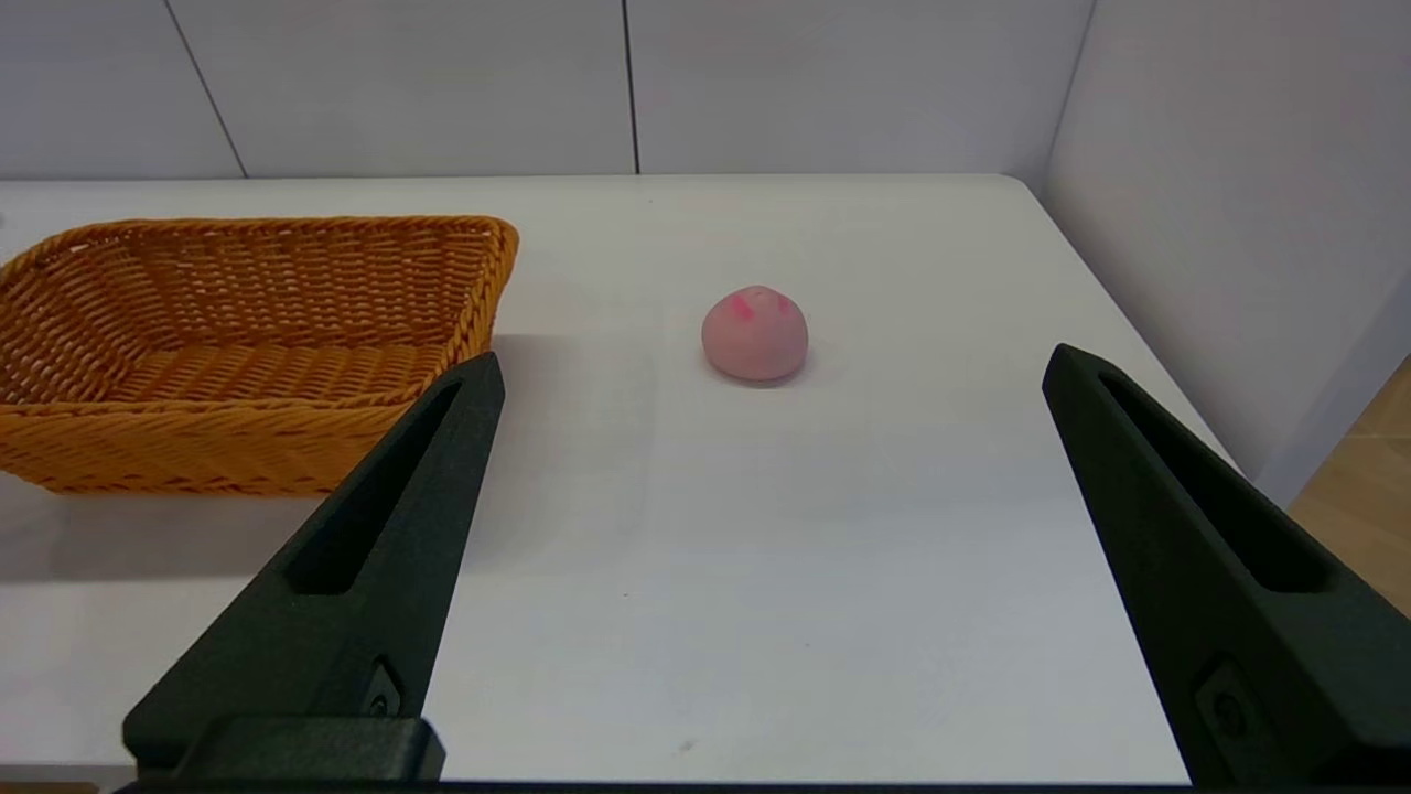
Can you tell whether the peach at pixel (x=755, y=333) is broader than 4 centimeters? Answer yes or no.

Yes.

Give me the direct distance from the peach at pixel (x=755, y=333) to the basket at pixel (x=222, y=440).

Approximately 26.0 centimeters.

How far is the peach at pixel (x=755, y=333) from me, looking through this camera?

Approximately 39.9 centimeters.

What's the camera depth reading for the basket at pixel (x=222, y=440)?

Approximately 30.4 centimeters.

